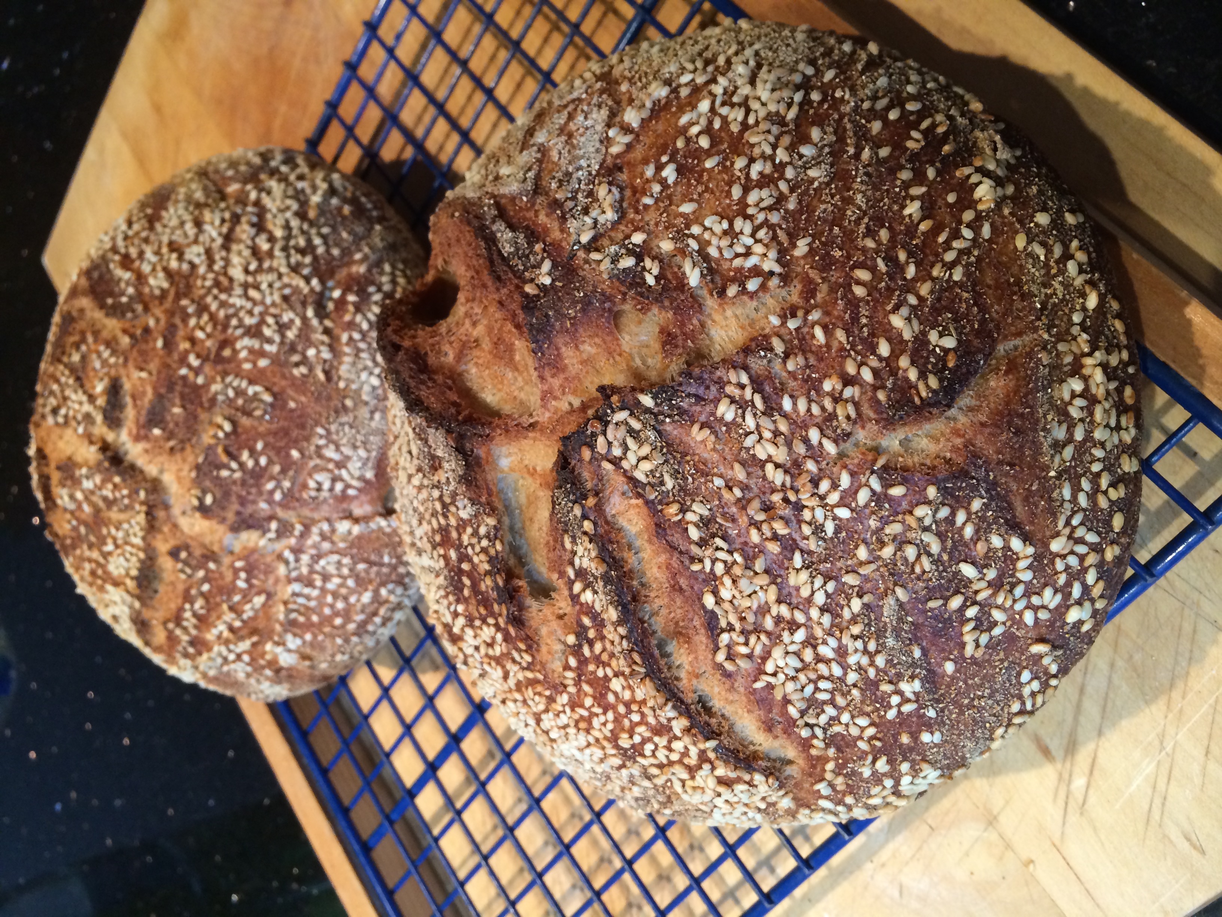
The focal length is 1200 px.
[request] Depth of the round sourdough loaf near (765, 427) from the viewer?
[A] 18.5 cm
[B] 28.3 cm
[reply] [B] 28.3 cm
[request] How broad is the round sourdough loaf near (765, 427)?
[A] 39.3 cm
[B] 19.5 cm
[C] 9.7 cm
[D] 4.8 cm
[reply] [B] 19.5 cm
